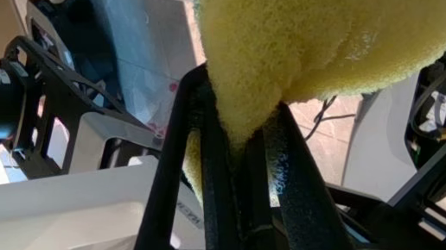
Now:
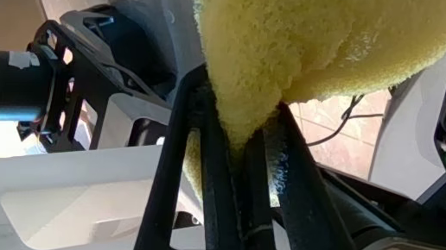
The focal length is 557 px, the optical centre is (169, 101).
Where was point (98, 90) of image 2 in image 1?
[69, 108]
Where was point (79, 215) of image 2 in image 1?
[52, 244]
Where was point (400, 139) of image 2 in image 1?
[372, 139]
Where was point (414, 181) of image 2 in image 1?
[386, 183]
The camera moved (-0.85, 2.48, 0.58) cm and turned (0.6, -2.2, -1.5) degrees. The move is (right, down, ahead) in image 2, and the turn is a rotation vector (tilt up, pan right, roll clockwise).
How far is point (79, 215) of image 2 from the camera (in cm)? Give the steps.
Match in image 1: (52, 244)
Lens distortion: small
Without the rotation = (52, 244) rotated by (-0.6, 2.2, 1.5) degrees = (70, 246)
Disparity in y = 246 − 215 = 31 px
Pixels from centre = 246 − 101 = 145 px
Depth = (focal length × move down − pixels from centre × move ahead) / disparity = (557 × 2.48 − 145 × 0.58) / 31 = (1381.36 − 84.1) / 31 = 1297.26 / 31 = 41.8 cm
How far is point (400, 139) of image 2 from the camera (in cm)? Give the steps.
Match in image 1: (372, 139)
Lens distortion: small
Without the rotation = (372, 139) rotated by (-0.6, 2.2, 1.5) degrees = (396, 151)
Disparity in y = 151 − 139 = 12 px
Pixels from centre = 151 − 101 = 50 px
Depth = (focal length × move down − pixels from centre × move ahead) / disparity = (557 × 2.48 − 50 × 0.58) / 12 = (1381.36 − 29) / 12 = 1352.36 / 12 = 112.7 cm
